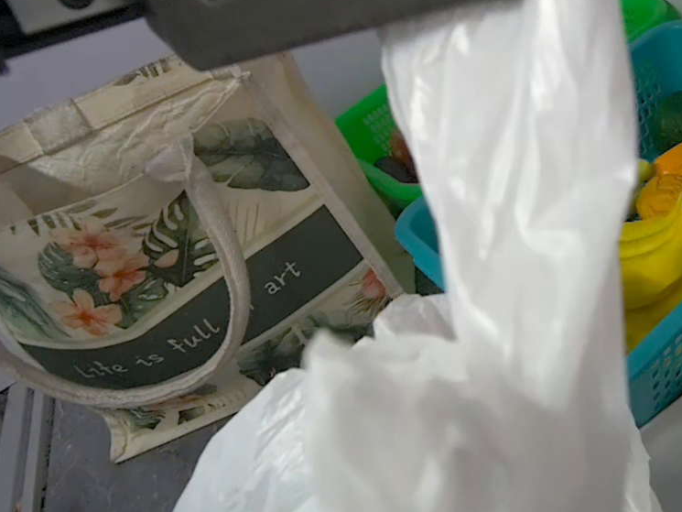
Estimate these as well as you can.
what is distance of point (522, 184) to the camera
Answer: 6.7 centimeters
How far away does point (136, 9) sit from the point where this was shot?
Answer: 13.7 centimeters
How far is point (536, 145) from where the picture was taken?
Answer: 6.6 centimeters
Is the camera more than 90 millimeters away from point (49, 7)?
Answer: yes
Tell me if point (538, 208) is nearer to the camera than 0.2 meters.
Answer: yes
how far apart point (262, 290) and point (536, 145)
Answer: 47.0 centimeters
